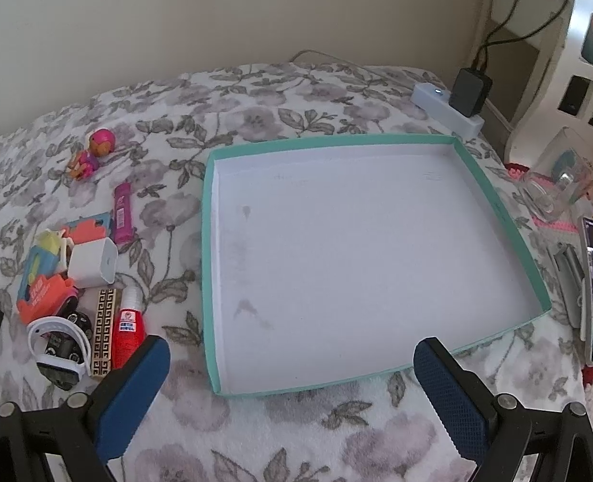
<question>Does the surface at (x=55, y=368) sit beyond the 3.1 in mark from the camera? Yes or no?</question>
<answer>Yes.</answer>
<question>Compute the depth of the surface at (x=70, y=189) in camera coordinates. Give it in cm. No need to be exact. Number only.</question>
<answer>31</answer>
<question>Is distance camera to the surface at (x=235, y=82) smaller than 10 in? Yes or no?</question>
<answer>No.</answer>
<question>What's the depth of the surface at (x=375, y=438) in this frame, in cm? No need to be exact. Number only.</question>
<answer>17</answer>
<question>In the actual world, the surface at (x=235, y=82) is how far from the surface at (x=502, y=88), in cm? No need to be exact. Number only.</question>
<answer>52</answer>
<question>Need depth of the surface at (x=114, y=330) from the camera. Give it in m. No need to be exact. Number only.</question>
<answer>0.20</answer>
